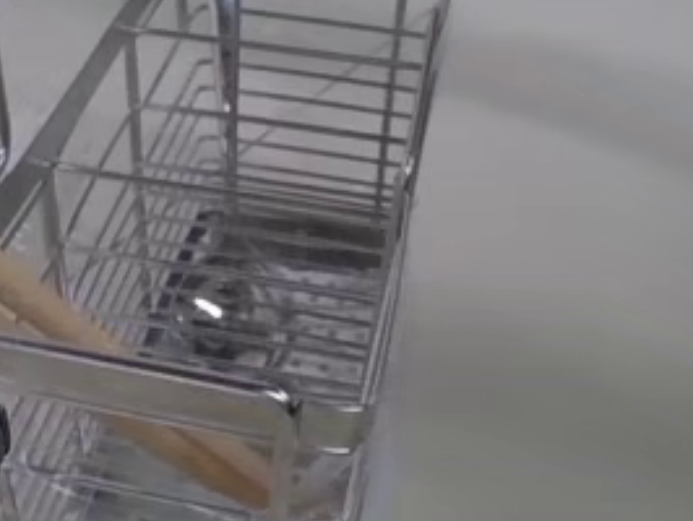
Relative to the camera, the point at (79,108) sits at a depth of 24.2 centimeters.
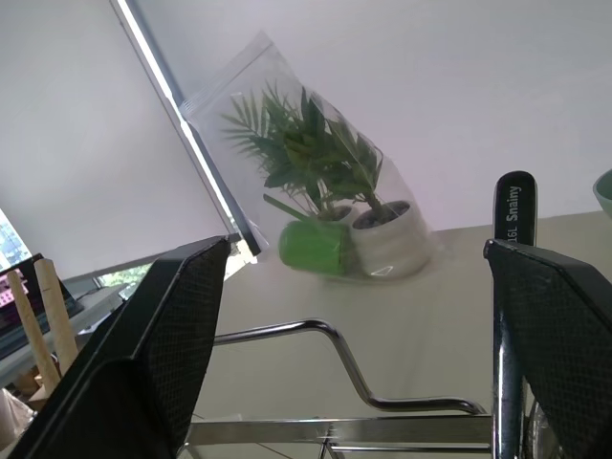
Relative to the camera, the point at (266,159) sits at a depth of 49.1 centimeters.
